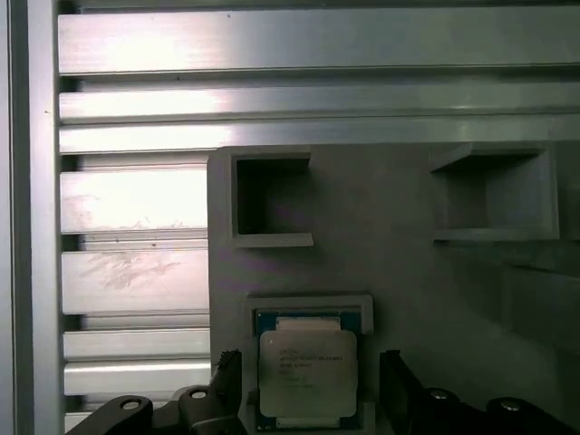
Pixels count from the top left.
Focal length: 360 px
Taking depth into account, what's the distance between the grey holder plate @ (381, 263) and the spot at pixel (111, 82) in m? A rough figure will do.
=> In the real scene, the grey holder plate @ (381, 263) and the spot at pixel (111, 82) are separated by 0.16 m, point to point.
Taking depth into account, what's the distance between the spot at pixel (257, 386) and the spot at pixel (455, 384) in m? A rough figure will do.
=> In the real scene, the spot at pixel (257, 386) and the spot at pixel (455, 384) are separated by 0.10 m, point to point.
Taking depth into account, what's the distance between the spot at pixel (313, 358) and the spot at pixel (256, 313) in m? A rough figure will do.
=> In the real scene, the spot at pixel (313, 358) and the spot at pixel (256, 313) are separated by 0.03 m, point to point.
Taking depth into account, what's the distance between the spot at pixel (406, 35) and the spot at pixel (25, 352) in m? A rough figure will do.
=> In the real scene, the spot at pixel (406, 35) and the spot at pixel (25, 352) are separated by 0.25 m, point to point.
What's the camera's distance to the spot at pixel (257, 386) in m? A rough figure will do.
=> The distance between the lens and the spot at pixel (257, 386) is 0.16 m.
Need depth of the spot at pixel (25, 352) from the camera. Report lengths in m. A rough figure will do.
=> The camera sees the spot at pixel (25, 352) at a depth of 0.18 m.
